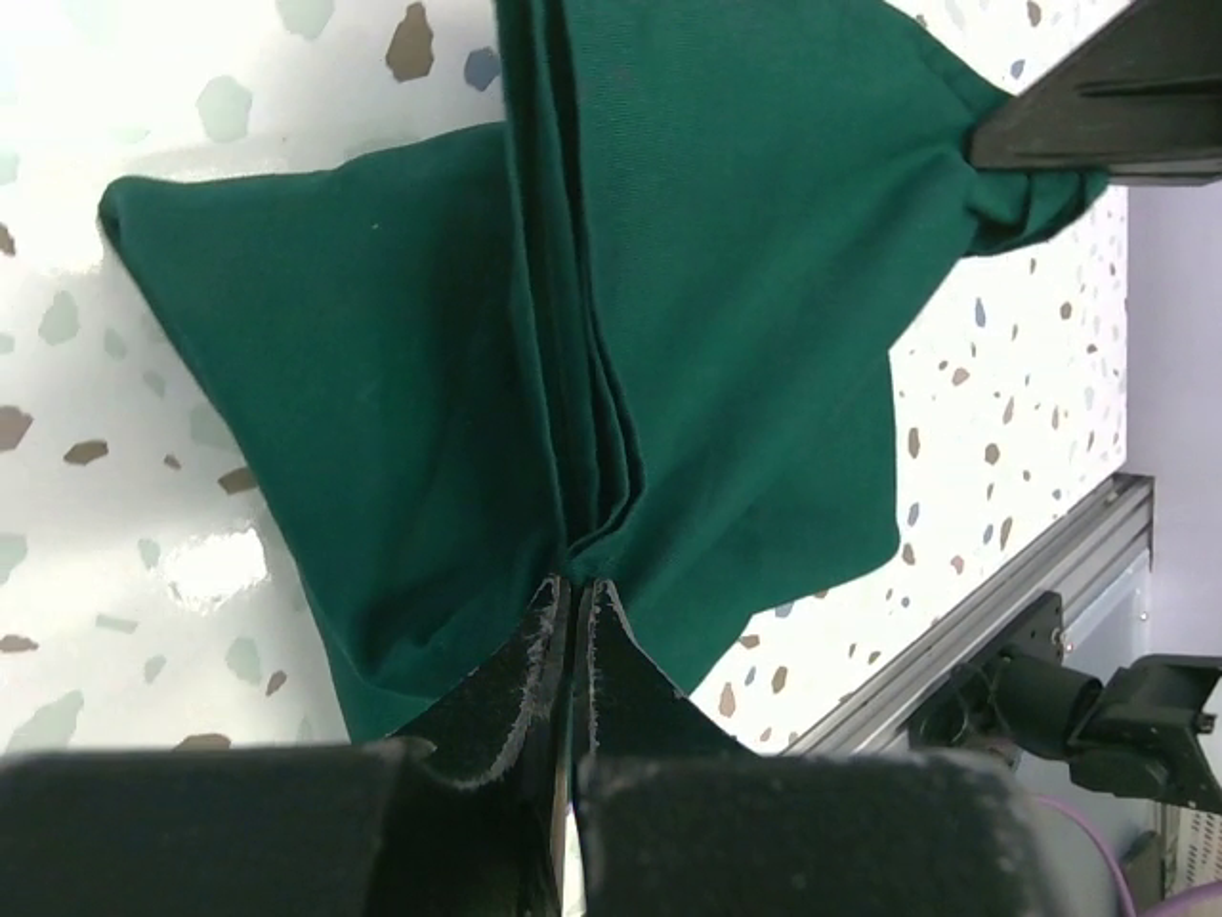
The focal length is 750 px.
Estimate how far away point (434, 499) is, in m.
0.249
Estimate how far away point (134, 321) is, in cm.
20.8
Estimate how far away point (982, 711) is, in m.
0.519
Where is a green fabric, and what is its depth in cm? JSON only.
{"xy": [579, 335], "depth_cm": 16.2}
